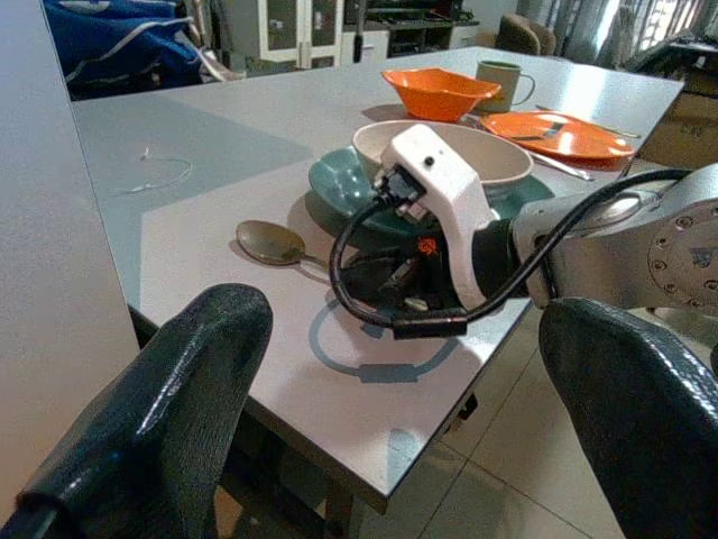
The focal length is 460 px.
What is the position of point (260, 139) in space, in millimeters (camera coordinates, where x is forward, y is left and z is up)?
(590, 133, 168)

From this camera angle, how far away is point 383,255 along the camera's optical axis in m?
0.307

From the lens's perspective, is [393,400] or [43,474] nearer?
[43,474]

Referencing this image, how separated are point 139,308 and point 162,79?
0.687m

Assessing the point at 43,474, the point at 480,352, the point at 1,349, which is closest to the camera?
the point at 43,474

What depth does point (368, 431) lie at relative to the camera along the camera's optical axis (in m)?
0.242

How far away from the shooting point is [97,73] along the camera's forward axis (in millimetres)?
756

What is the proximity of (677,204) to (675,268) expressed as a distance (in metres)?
0.027

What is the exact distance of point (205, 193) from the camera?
446mm

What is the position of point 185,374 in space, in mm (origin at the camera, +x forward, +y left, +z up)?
(66, 26, -15)

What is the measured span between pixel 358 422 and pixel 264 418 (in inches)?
2.09

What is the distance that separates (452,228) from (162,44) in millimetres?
748

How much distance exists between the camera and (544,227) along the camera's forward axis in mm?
233

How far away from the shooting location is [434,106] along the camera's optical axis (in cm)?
70.9

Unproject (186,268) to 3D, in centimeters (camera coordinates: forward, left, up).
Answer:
(34.1, 13.2, 0.1)

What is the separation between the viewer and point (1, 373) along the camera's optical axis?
0.207 m

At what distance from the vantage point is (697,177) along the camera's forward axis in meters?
0.194

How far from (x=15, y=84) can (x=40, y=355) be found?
123mm

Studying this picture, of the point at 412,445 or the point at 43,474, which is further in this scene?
the point at 412,445

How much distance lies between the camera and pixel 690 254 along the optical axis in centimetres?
18.5

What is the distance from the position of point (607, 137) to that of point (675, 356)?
2.421ft

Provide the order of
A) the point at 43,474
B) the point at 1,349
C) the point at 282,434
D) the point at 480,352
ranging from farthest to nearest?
the point at 480,352, the point at 282,434, the point at 1,349, the point at 43,474
